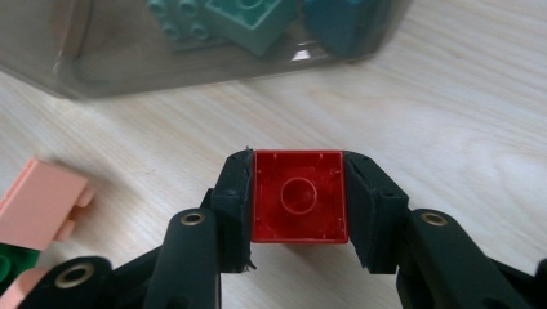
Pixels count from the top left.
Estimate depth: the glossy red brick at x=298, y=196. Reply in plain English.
Along the camera's viewing axis, the glossy red brick at x=298, y=196 is 93 millimetres out.
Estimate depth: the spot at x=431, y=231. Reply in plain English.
Along the camera's viewing axis, the spot at x=431, y=231 is 63 millimetres out.
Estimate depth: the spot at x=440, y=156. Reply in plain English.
Along the camera's viewing axis, the spot at x=440, y=156 is 126 millimetres out.
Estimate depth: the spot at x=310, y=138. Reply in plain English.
Along the camera's viewing axis, the spot at x=310, y=138 is 136 millimetres out.
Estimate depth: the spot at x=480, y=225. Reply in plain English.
Along the camera's viewing axis, the spot at x=480, y=225 is 114 millimetres out.
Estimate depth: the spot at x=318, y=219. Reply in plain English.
Along the camera's viewing axis, the spot at x=318, y=219 is 90 millimetres out.
